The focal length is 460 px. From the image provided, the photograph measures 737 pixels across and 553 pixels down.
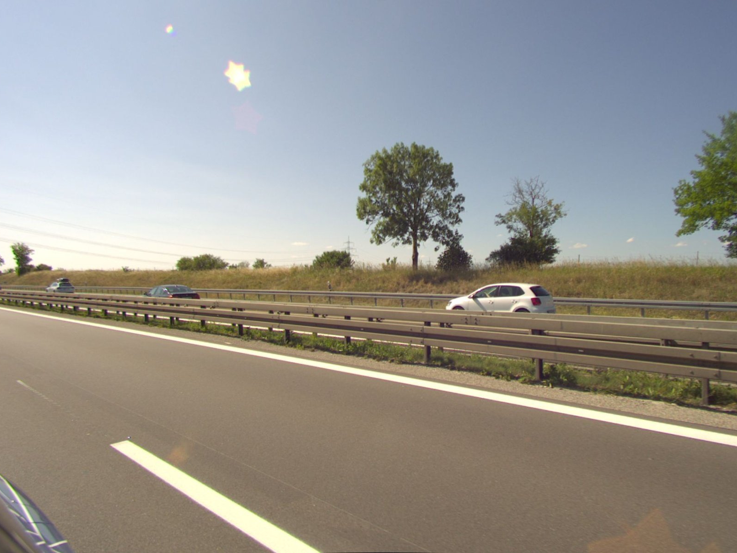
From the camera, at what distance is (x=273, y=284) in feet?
136

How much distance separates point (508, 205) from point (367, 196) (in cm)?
962

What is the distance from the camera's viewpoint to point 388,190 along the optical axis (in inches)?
1197

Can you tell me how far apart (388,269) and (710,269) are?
851 inches

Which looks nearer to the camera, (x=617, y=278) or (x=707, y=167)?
(x=617, y=278)

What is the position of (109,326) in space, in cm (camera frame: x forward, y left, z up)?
(1657, 913, -170)

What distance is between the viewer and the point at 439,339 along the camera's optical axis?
24.1 ft

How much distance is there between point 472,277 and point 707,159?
13834 millimetres

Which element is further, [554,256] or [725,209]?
[554,256]

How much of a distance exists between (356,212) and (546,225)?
1264 centimetres

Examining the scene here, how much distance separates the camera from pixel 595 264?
24188 millimetres

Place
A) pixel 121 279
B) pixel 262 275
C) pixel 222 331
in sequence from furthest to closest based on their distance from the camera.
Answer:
pixel 121 279, pixel 262 275, pixel 222 331

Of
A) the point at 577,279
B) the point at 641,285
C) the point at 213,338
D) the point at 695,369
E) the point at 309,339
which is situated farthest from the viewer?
the point at 577,279

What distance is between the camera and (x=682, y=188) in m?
24.1

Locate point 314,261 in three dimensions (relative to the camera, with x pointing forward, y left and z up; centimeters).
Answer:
(4186, 483, 130)

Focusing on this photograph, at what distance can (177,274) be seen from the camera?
204 ft

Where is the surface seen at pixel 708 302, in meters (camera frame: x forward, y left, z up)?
(18.01, -13.68, -1.00)

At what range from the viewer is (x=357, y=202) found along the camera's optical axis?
32.4m

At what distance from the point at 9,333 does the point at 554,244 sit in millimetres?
27567

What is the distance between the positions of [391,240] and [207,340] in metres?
22.9

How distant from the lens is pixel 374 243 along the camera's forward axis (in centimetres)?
3154

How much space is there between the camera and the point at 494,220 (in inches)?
1224
